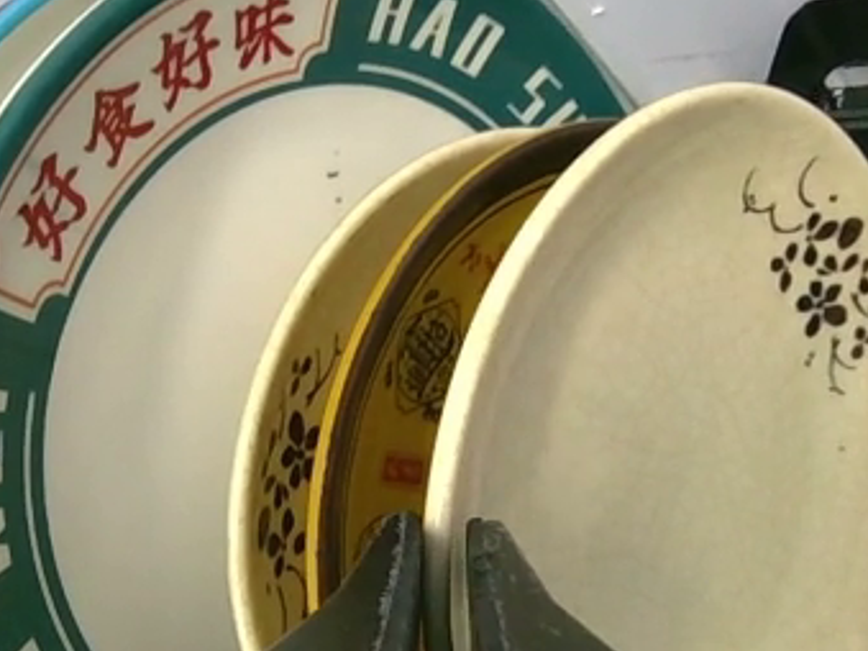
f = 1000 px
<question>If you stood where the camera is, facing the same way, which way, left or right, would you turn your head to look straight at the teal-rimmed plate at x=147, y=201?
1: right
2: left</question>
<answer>2</answer>
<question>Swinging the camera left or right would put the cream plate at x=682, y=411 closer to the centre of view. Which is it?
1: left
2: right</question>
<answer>2</answer>
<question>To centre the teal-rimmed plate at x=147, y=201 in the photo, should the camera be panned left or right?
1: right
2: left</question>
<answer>2</answer>
